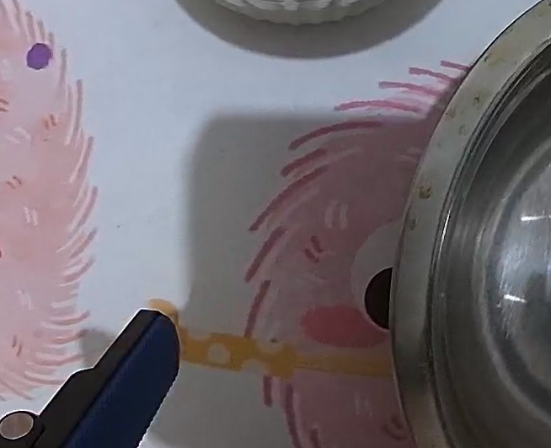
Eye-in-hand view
> Estimate how far from the lens the round table at pixel (221,97) is.
Options: 0.162m | 0.331m
0.162m
> Could you check if the spot at pixel (202,39) is closer to the camera than 0.3m?
Options: No | Yes
Yes
> Give me the depth of the spot at pixel (14,273).
Options: 0.170m | 0.079m | 0.036m
0.170m
> Looking at this photo, what's the depth of the spot at pixel (351,40)?
Options: 0.301m | 0.158m
0.158m
> distance camera the spot at pixel (378,288)
Options: 0.078m | 0.159m
0.159m
> Find the distance between the spot at pixel (286,250) and the camera.
Options: 0.111m | 0.052m | 0.161m | 0.076m
0.161m
> Find the depth of the spot at pixel (58,20).
Options: 0.309m | 0.166m | 0.573m | 0.090m
0.166m
> How much distance lies between the round table at pixel (221,97) and the spot at pixel (202,39), point to point?
Options: 0.021m | 0.010m
0.021m
